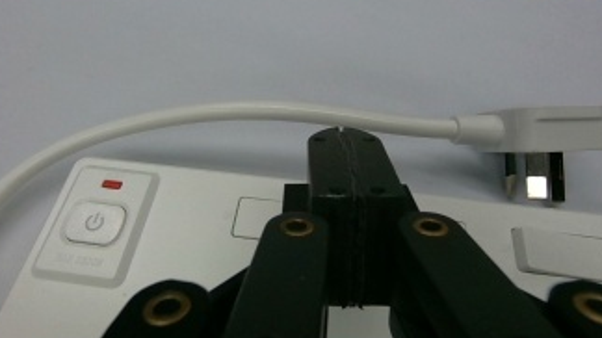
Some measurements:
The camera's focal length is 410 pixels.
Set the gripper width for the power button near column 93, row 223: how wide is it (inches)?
About 0.7 in across.

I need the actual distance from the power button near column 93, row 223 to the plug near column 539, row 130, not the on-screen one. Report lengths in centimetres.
Looks like 15.1 cm.

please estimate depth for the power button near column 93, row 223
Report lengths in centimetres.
Looks like 12.8 cm.

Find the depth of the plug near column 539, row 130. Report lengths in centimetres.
Roughly 13.9 cm from the viewpoint.

